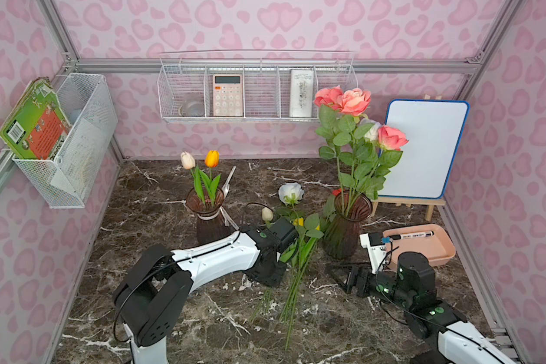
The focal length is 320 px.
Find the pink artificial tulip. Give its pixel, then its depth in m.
(187, 160), 0.819 m
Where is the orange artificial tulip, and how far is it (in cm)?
(205, 187), 86.3 cm
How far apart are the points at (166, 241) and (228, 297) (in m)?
0.273
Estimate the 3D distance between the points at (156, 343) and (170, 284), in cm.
10.9
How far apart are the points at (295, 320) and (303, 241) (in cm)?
23.3
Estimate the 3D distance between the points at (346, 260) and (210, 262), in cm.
55.2
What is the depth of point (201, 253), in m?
0.539
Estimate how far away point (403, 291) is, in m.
0.680
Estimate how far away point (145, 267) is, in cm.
49.7
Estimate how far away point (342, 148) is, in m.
0.790
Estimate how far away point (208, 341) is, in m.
0.824
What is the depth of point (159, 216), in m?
1.075
